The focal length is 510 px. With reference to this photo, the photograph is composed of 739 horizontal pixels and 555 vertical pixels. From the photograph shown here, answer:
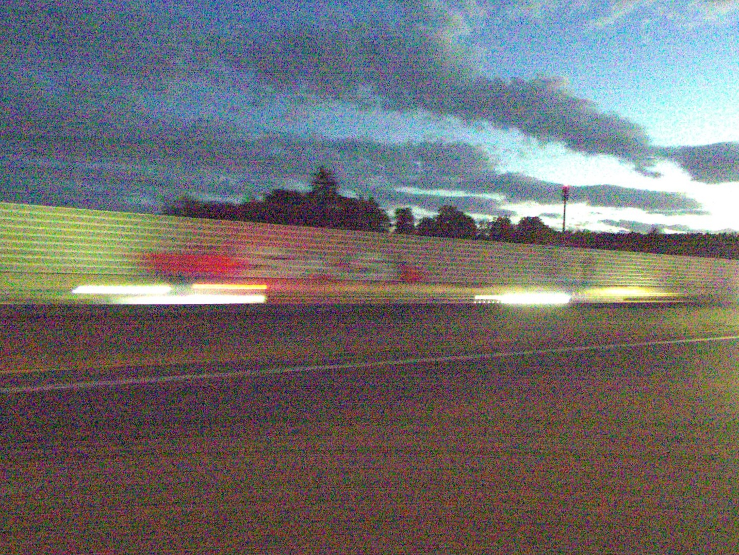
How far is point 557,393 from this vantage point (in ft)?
22.7

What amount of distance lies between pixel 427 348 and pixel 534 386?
396cm

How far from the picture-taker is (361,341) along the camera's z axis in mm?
10391

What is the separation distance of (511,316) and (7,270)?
74.6 ft

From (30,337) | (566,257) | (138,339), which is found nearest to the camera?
(30,337)

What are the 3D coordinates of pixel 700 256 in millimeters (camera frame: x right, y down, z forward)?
(35199, -2088, 53942)

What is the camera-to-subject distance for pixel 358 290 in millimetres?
32324

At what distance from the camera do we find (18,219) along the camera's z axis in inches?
924

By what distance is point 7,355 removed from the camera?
293 inches

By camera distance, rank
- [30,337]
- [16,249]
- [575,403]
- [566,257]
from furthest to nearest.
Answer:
[566,257] > [16,249] > [30,337] > [575,403]

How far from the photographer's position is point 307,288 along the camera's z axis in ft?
100

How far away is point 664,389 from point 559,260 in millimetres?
36821

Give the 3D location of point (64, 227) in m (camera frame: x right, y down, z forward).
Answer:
(-14.59, -2.30, 24.38)

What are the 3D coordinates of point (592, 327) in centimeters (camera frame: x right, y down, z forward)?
(631, 135, 1427)

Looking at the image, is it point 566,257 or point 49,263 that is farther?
point 566,257

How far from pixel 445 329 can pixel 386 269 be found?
22.0 metres

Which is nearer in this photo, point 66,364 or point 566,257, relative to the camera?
point 66,364

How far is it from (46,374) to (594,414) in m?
7.52

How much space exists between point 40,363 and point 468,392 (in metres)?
6.28

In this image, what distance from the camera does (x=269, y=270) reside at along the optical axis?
29.6m

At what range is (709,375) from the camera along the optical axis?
28.4 ft

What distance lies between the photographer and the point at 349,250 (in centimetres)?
3221

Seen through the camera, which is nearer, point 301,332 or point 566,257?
point 301,332
